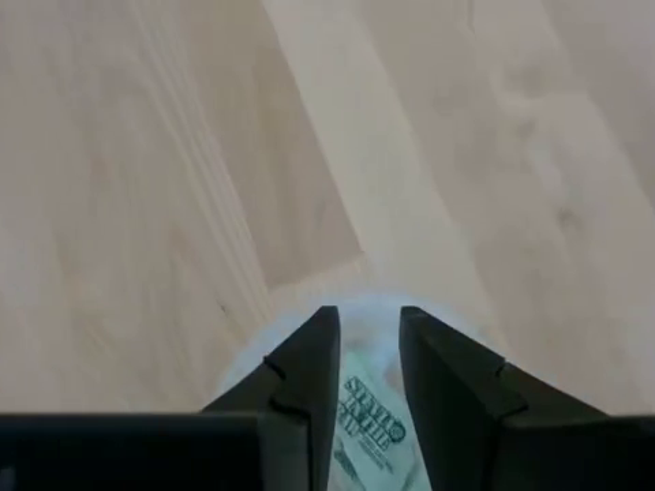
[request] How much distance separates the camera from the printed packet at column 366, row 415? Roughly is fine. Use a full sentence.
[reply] The depth of the printed packet at column 366, row 415 is 19 centimetres.
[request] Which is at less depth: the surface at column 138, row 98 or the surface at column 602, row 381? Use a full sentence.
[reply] Measured from the camera, the closer of the surface at column 138, row 98 and the surface at column 602, row 381 is the surface at column 602, row 381.
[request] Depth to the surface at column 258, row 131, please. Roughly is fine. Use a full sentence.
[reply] Seen from the camera, the surface at column 258, row 131 lies at a depth of 23 centimetres.
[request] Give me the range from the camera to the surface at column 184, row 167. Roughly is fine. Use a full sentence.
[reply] The image puts the surface at column 184, row 167 at a depth of 23 centimetres.
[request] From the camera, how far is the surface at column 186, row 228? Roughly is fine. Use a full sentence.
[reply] The depth of the surface at column 186, row 228 is 22 centimetres.
